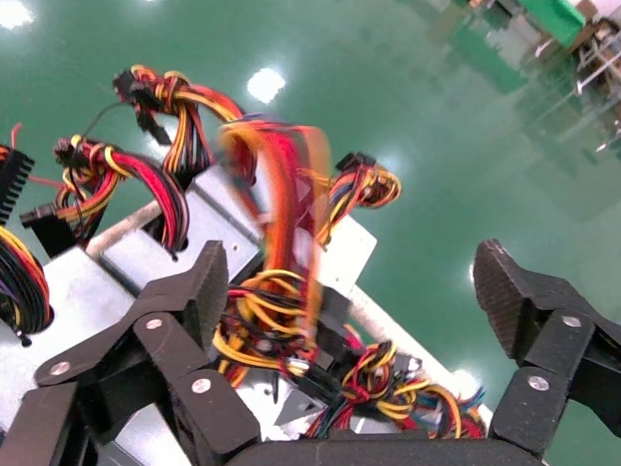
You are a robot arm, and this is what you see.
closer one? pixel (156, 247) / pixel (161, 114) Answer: pixel (156, 247)
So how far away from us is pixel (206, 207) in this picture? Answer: 0.303 meters
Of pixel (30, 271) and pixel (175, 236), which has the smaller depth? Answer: pixel (30, 271)
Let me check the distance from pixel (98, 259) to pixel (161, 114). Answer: 0.145 meters
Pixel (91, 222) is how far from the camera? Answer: 0.284 meters
